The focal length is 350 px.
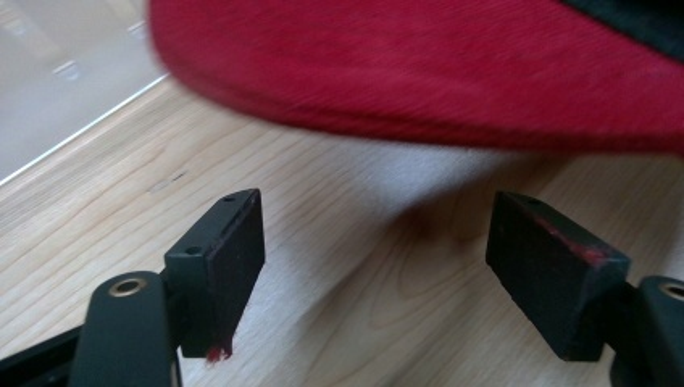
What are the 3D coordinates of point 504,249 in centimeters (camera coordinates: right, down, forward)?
(4.5, 1.5, 9.7)

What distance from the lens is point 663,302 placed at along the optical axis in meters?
0.060

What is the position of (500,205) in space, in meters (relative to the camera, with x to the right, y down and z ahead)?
(0.045, 0.003, 0.099)

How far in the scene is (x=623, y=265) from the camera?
0.221ft

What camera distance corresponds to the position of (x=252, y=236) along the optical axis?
9.2 cm

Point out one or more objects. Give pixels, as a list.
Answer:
- red brim (420,73)

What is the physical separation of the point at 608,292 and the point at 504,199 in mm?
34

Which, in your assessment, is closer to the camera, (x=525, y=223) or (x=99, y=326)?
(x=99, y=326)

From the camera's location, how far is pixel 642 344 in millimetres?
58

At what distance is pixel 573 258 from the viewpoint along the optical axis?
72 millimetres

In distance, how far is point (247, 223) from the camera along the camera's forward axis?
3.48 inches

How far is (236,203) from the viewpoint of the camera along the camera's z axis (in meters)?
0.090

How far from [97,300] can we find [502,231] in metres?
0.096

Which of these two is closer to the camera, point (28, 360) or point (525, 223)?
point (28, 360)

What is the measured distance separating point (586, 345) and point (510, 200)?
3.7 centimetres

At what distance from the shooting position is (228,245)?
3.04 inches
